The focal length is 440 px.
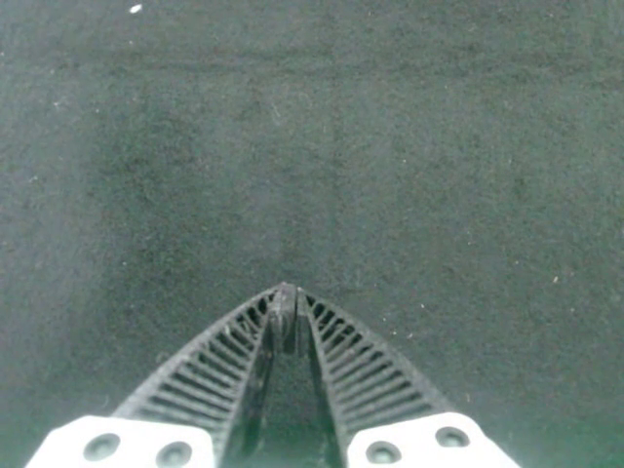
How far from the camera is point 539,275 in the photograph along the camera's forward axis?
150 mm

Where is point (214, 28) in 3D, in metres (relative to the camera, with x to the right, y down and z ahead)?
(-0.040, -0.087, 0.193)

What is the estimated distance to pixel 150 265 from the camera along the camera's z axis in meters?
0.16

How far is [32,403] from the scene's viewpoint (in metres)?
0.14

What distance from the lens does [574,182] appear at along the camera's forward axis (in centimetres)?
16.8

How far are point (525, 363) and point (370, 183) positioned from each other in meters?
0.08

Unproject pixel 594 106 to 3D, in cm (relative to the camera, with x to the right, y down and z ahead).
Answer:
(11.8, -5.0, 18.3)

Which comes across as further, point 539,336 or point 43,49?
point 43,49

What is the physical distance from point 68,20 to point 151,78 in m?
0.04

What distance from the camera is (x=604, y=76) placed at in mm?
183

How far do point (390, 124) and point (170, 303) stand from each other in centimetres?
10.8

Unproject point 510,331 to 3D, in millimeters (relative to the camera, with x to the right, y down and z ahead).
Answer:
(67, 34, 146)

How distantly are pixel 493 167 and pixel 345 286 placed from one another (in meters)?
0.08

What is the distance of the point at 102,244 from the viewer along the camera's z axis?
15.9 cm

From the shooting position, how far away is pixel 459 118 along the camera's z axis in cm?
17.8

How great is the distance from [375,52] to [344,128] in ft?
0.13

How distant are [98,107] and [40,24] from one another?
45mm

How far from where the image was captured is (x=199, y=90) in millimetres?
185

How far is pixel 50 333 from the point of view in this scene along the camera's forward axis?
0.15 meters
